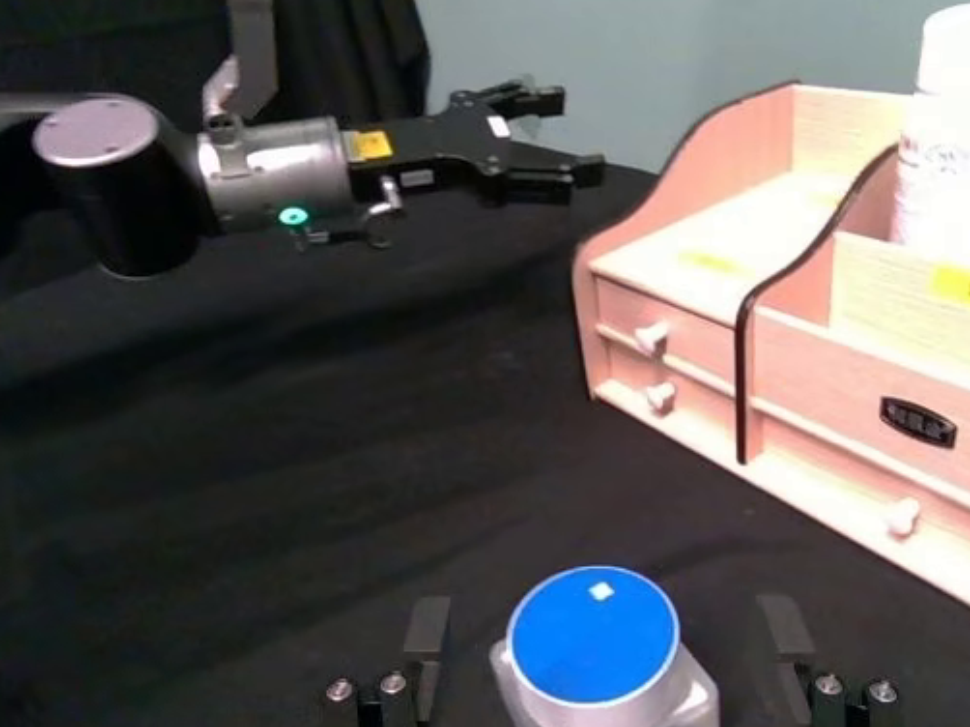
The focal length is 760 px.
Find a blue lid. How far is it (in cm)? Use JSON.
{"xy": [598, 631], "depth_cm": 23.9}
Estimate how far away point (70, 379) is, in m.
0.552
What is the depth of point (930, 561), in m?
0.305
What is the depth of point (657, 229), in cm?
42.8
